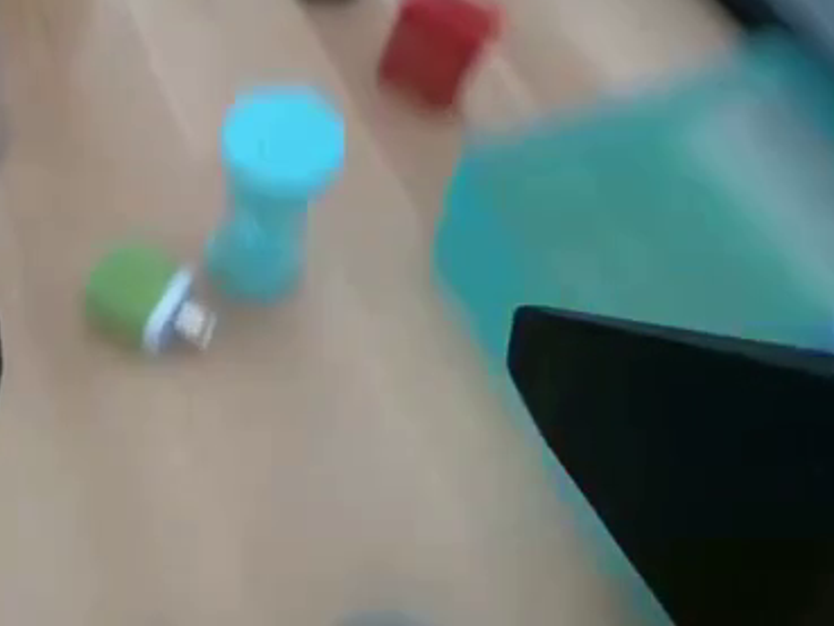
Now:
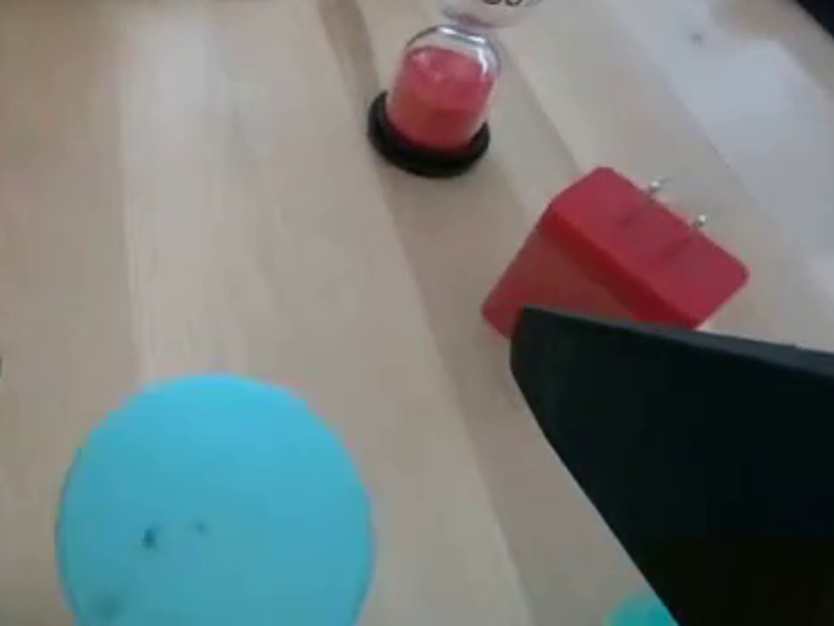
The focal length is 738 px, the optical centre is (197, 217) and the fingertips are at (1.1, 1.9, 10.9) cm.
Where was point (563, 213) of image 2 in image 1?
[411, 5]
